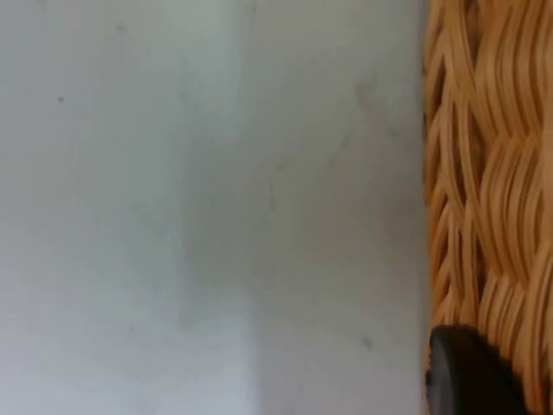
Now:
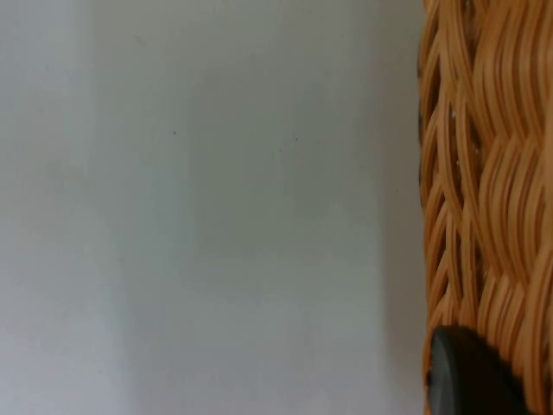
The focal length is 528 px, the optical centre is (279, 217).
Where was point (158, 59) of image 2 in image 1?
out of view
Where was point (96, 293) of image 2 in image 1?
out of view
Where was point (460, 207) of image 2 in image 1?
moved
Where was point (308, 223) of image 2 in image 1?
out of view
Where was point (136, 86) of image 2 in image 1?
out of view
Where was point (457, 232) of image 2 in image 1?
moved
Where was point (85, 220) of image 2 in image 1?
out of view
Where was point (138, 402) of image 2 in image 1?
out of view
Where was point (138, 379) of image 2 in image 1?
out of view
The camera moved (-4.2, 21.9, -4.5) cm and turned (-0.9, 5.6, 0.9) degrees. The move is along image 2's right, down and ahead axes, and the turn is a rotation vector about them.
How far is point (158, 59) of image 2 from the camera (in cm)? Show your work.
Match in image 1: out of view, so can't triangulate
Depth by eye ≈ 18.4 cm
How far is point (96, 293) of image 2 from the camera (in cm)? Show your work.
Match in image 1: out of view, so can't triangulate
Depth by eye ≈ 18.5 cm
